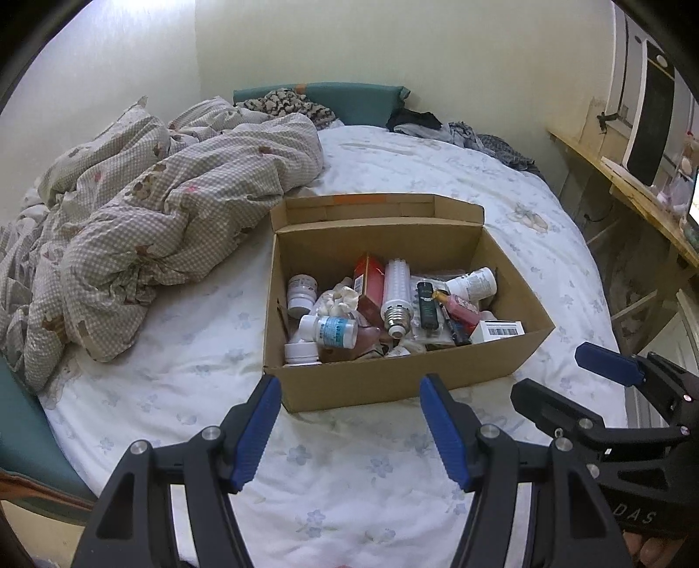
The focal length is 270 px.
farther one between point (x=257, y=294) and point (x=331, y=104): point (x=331, y=104)
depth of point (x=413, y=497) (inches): 8.0
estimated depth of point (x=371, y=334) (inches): 10.9
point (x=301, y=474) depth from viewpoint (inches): 8.5
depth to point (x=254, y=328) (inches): 13.1
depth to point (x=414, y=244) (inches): 13.5
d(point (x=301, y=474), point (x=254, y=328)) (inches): 7.5
